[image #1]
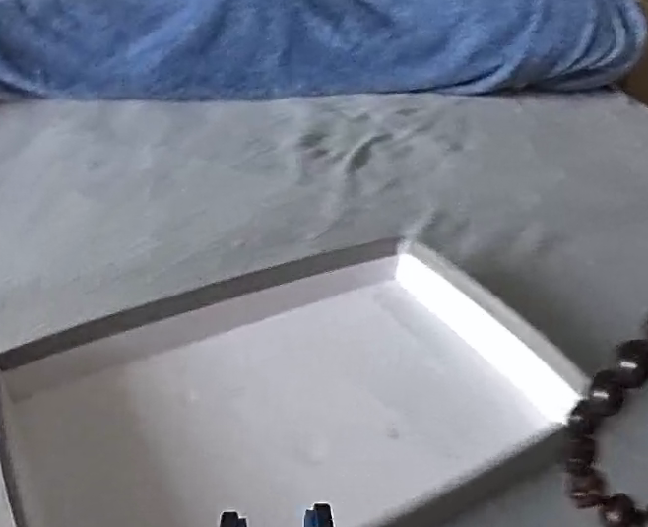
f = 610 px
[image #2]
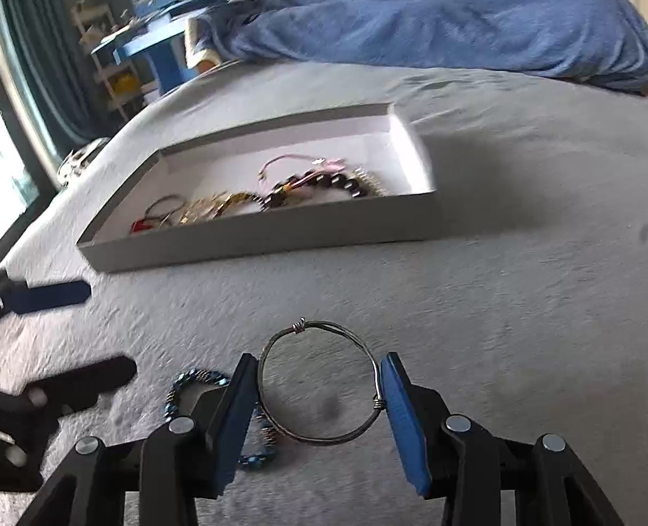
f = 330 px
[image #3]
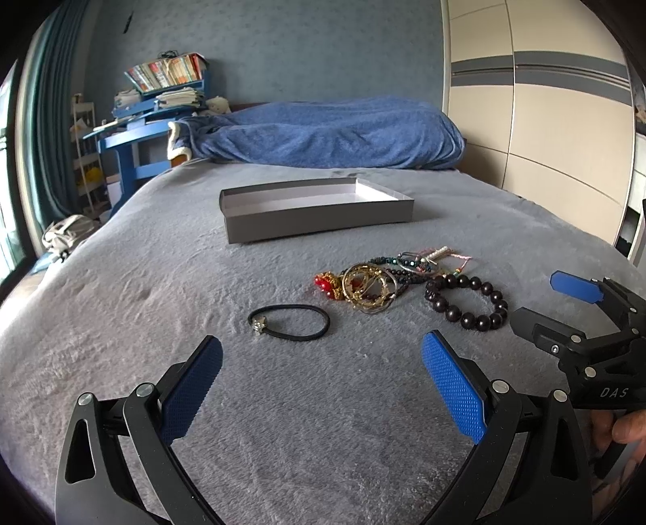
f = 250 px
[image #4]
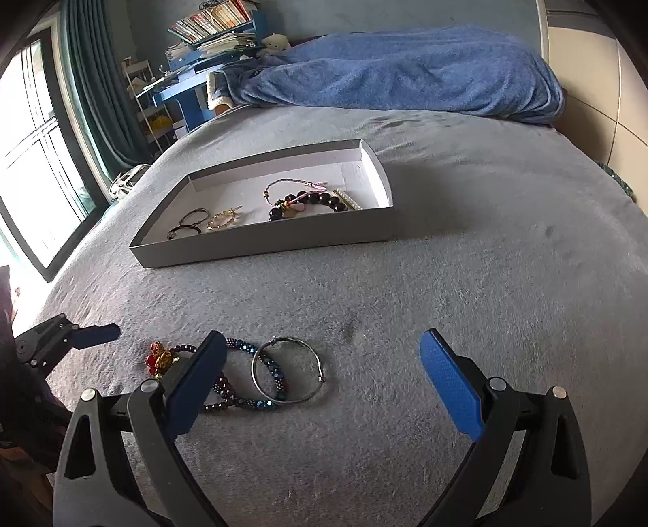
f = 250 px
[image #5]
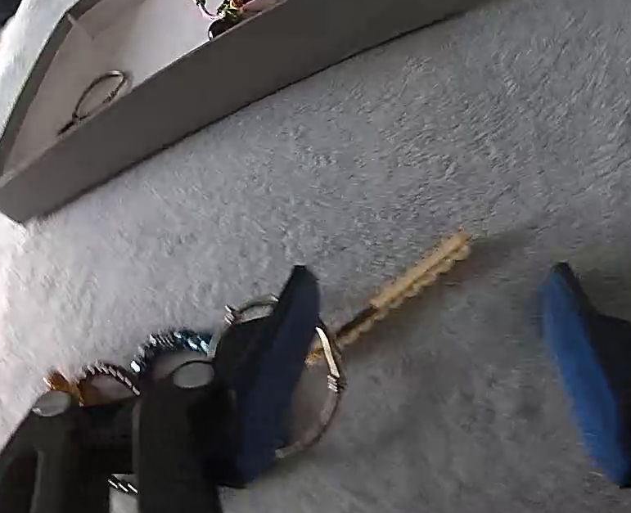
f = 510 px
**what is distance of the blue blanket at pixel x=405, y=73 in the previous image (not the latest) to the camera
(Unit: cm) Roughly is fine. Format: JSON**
{"result_cm": 61}

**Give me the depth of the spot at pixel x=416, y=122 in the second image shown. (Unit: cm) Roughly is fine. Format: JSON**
{"result_cm": 37}

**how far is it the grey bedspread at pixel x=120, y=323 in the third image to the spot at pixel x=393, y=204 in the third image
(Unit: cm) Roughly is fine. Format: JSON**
{"result_cm": 38}

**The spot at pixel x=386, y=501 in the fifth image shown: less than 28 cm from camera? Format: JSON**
{"result": true}

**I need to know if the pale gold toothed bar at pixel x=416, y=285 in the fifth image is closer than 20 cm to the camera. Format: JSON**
{"result": true}

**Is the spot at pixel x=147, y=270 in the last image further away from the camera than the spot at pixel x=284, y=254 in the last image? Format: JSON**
{"result": true}

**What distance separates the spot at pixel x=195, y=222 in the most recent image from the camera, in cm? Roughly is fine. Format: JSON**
{"result_cm": 20}

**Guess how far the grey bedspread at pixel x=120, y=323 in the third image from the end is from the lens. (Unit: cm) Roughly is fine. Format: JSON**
{"result_cm": 16}

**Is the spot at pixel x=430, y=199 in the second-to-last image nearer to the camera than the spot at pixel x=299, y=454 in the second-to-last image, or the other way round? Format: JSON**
{"result": "spot at pixel x=299, y=454 in the second-to-last image"}

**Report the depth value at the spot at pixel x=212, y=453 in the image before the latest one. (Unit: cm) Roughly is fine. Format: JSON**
{"result_cm": 11}

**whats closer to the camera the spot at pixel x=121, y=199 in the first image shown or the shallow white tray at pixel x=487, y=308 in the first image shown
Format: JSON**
{"result": "shallow white tray at pixel x=487, y=308 in the first image shown"}

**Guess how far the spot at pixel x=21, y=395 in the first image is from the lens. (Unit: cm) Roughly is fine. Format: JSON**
{"result_cm": 32}

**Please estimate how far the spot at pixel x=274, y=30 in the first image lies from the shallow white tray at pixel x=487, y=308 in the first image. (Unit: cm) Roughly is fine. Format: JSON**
{"result_cm": 64}

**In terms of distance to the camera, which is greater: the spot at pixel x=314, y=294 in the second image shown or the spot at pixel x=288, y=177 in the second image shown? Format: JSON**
{"result": "spot at pixel x=288, y=177 in the second image shown"}

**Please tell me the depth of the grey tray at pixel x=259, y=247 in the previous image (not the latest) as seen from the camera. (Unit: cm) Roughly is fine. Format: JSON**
{"result_cm": 23}

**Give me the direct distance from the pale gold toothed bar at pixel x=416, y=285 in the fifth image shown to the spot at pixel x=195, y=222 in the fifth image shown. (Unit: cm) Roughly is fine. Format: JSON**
{"result_cm": 10}

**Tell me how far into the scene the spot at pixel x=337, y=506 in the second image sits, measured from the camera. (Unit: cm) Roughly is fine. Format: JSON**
{"result_cm": 11}

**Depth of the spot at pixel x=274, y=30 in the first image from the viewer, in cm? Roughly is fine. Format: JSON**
{"result_cm": 87}

